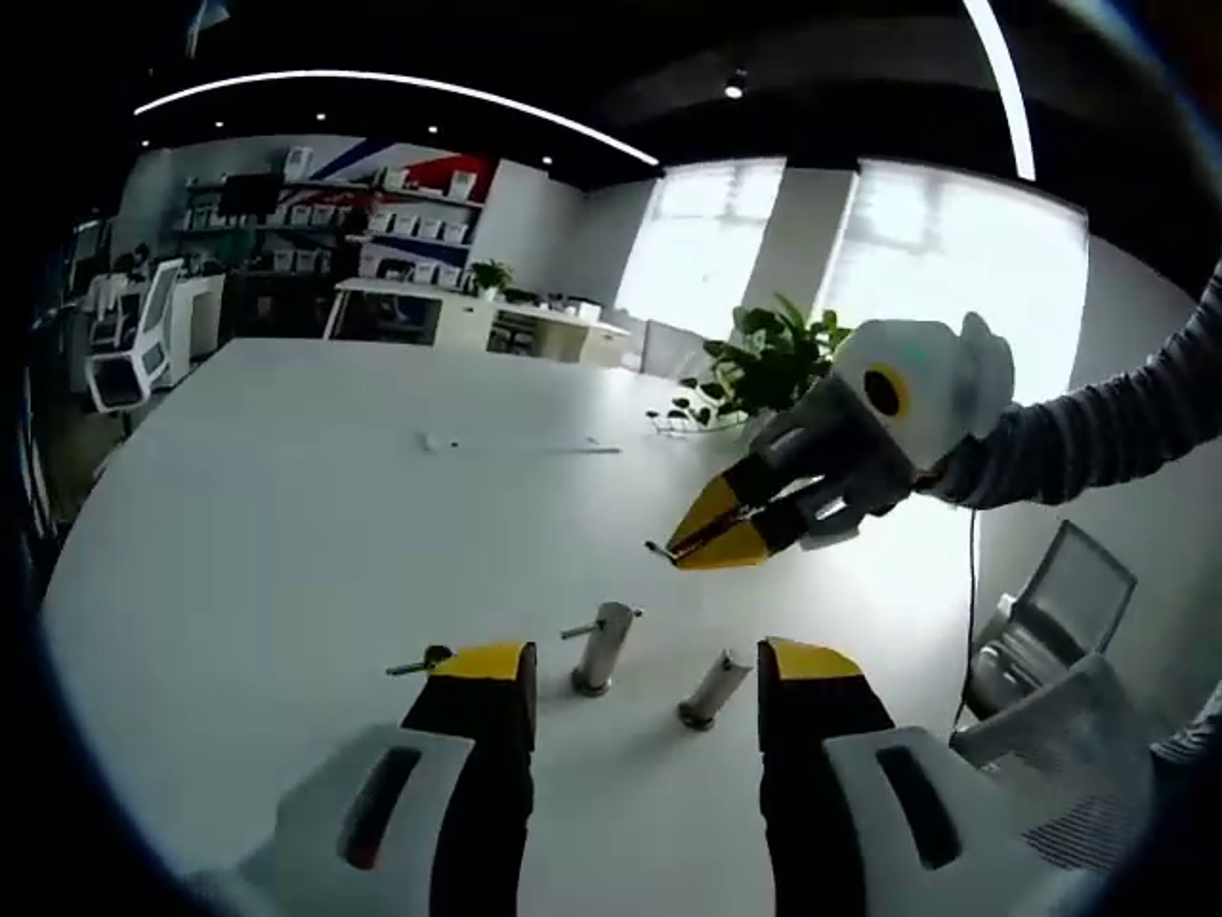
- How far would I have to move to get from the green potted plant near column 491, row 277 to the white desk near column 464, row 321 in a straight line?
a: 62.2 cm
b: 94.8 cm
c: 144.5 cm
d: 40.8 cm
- a
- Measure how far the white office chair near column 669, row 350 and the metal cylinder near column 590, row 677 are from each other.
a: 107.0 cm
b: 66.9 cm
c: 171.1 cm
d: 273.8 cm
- c
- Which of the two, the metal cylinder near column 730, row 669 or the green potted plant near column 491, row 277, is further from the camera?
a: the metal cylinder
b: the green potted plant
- b
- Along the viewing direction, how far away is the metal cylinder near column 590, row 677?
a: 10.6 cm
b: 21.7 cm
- b
